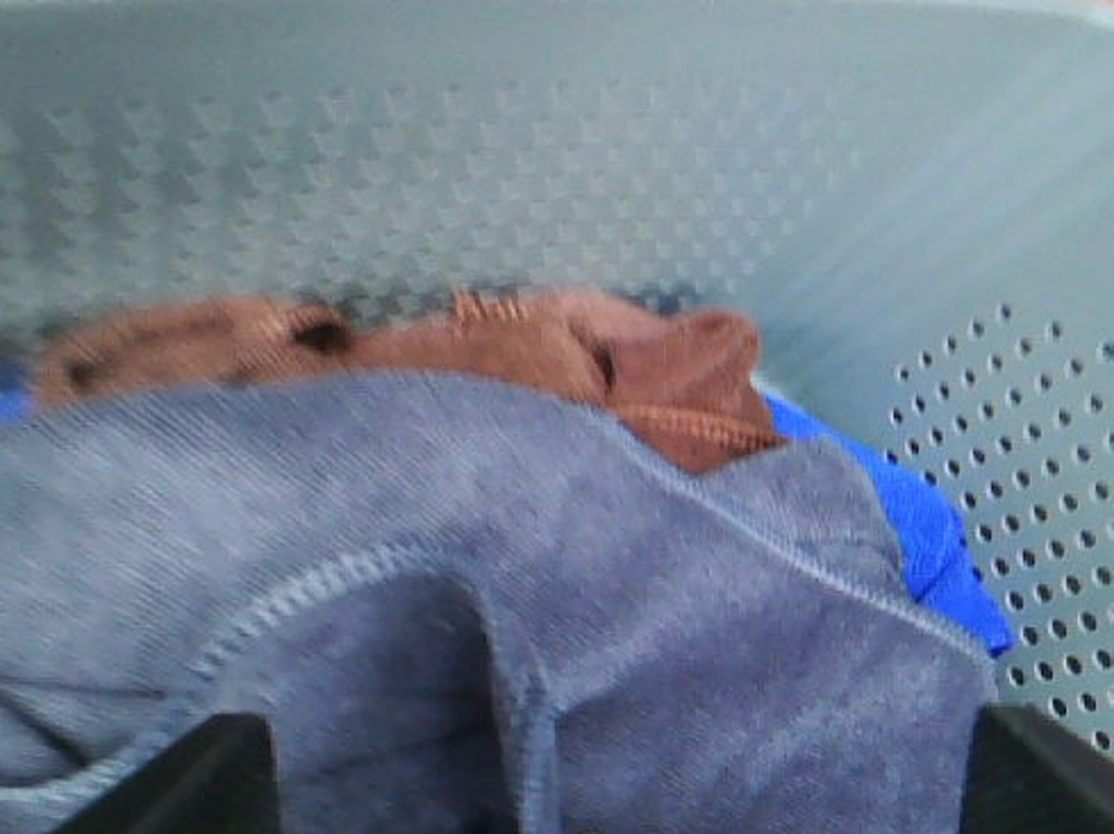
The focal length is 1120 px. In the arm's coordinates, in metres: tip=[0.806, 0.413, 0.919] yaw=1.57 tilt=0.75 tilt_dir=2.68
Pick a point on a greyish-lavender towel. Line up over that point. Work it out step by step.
Greyish-lavender towel: pixel (467, 685)
Where the gripper would land: (379, 807)
Error right in the picture ~ 0.014 m
Error up in the picture ~ 0.024 m
Picture right, in the arm's axes = (cos(yaw), sin(yaw)) = (cos(1.57), sin(1.57)) = (0.001, 1.000)
Picture up, in the arm's axes = (-sin(yaw), cos(yaw)) = (-1.000, 0.001)
Move = error right * picture right + error up * picture up = 0.014 * (0.001, 1.000) + 0.024 * (-1.000, 0.001) = (-0.024, 0.014) m
New position = tip + move = (0.806, 0.413) + (-0.024, 0.014) = (0.782, 0.427) m
Length of the move = sqrt((-0.024)**2 + 0.014**2) = 0.028 m
Lined up before moving (within 0.02 m)? 0.028 >= 0.02, so no
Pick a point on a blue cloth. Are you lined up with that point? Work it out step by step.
Blue cloth: pixel (930, 548)
Where the gripper would land: (379, 807)
Error right in the picture ~ 0.157 m
Error up in the picture ~ 0.075 m
Picture right, in the arm's axes = (cos(yaw), sin(yaw)) = (cos(1.57), sin(1.57)) = (0.001, 1.000)
Picture up, in the arm's axes = (-sin(yaw), cos(yaw)) = (-1.000, 0.001)
Move = error right * picture right + error up * picture up = 0.157 * (0.001, 1.000) + 0.075 * (-1.000, 0.001) = (-0.075, 0.157) m
New position = tip + move = (0.806, 0.413) + (-0.075, 0.157) = (0.731, 0.570) m
Length of the move = sqrt((-0.075)**2 + 0.157**2) = 0.174 m
Lined up (within 0.02 m)? 0.174 >= 0.02, so no
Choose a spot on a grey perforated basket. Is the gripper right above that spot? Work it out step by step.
Grey perforated basket: pixel (1078, 571)
Where the gripper would land: (379, 807)
Error right in the picture ~ 0.176 m
Error up in the picture ~ 0.063 m
Picture right, in the arm's axes = (cos(yaw), sin(yaw)) = (cos(1.57), sin(1.57)) = (0.001, 1.000)
Picture up, in the arm's axes = (-sin(yaw), cos(yaw)) = (-1.000, 0.001)
Move = error right * picture right + error up * picture up = 0.176 * (0.001, 1.000) + 0.063 * (-1.000, 0.001) = (-0.063, 0.176) m
New position = tip + move = (0.806, 0.413) + (-0.063, 0.176) = (0.743, 0.589) m
Length of the move = sqrt((-0.063)**2 + 0.176**2) = 0.187 m
Lined up (within 0.02 m)? 0.187 >= 0.02, so no
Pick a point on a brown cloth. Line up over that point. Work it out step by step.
Brown cloth: pixel (558, 351)
Where the gripper would land: (379, 807)
Error right in the picture ~ 0.034 m
Error up in the picture ~ 0.104 m
Picture right, in the arm's axes = (cos(yaw), sin(yaw)) = (cos(1.57), sin(1.57)) = (0.001, 1.000)
Picture up, in the arm's axes = (-sin(yaw), cos(yaw)) = (-1.000, 0.001)
Move = error right * picture right + error up * picture up = 0.034 * (0.001, 1.000) + 0.104 * (-1.000, 0.001) = (-0.104, 0.034) m
New position = tip + move = (0.806, 0.413) + (-0.104, 0.034) = (0.702, 0.447) m
Length of the move = sqrt((-0.104)**2 + 0.034**2) = 0.109 m
Lined up before moving (within 0.02 m)? 0.109 >= 0.02, so no
